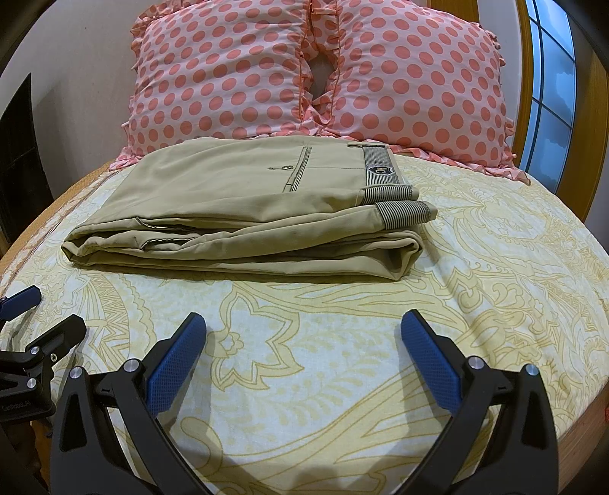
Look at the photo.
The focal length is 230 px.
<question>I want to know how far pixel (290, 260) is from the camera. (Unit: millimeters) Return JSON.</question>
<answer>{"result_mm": 141}</answer>
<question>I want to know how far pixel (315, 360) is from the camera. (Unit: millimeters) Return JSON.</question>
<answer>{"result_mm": 102}</answer>
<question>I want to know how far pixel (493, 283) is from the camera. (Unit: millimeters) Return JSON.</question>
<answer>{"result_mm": 128}</answer>
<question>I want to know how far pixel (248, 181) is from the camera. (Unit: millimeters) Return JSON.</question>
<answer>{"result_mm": 201}</answer>
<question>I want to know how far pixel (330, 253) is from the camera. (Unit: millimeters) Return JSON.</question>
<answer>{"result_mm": 143}</answer>
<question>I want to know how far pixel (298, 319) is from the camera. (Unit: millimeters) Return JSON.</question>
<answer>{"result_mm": 120}</answer>
